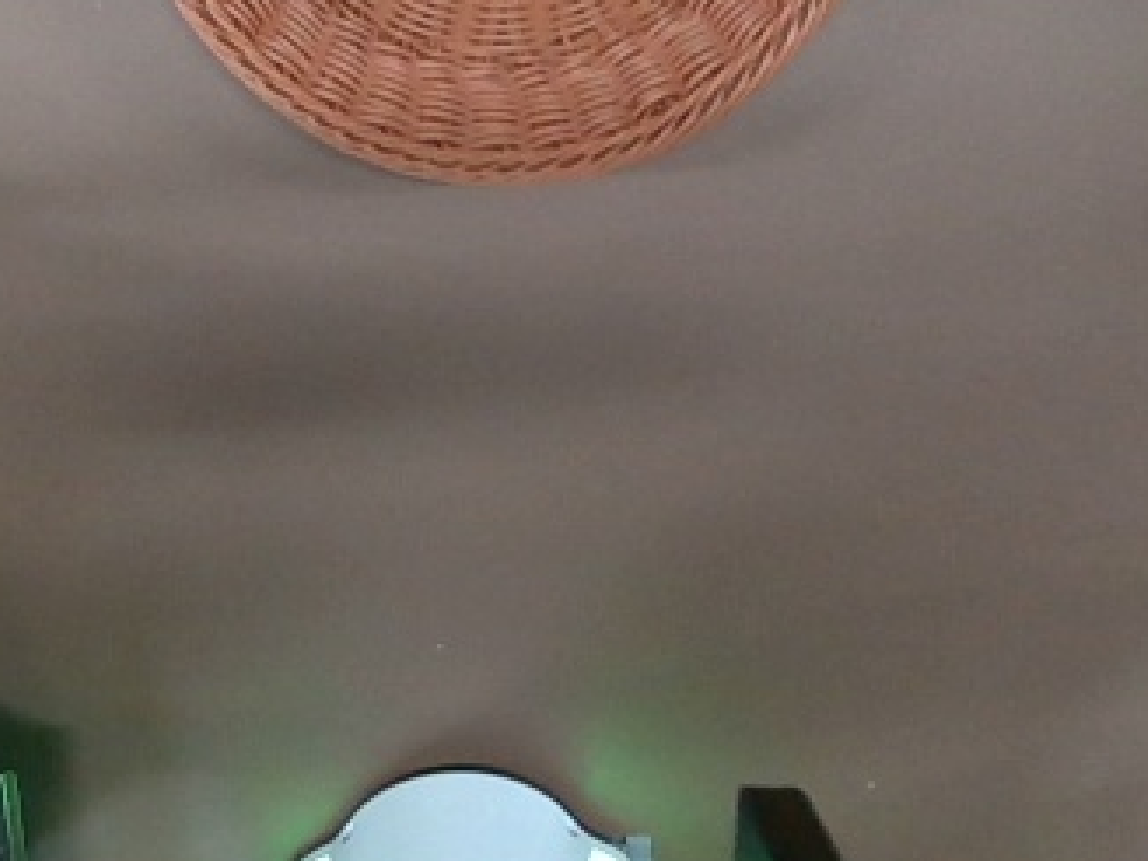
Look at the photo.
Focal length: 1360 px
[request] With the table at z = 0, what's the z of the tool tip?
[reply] To bring its tips level with the table, the hand must descend 46.1 centimeters.
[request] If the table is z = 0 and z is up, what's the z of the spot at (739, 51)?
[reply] The spot at (739, 51) is 4.5 centimeters above the table.
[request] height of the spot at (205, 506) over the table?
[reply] The spot at (205, 506) is 0.0 centimeters above the table.
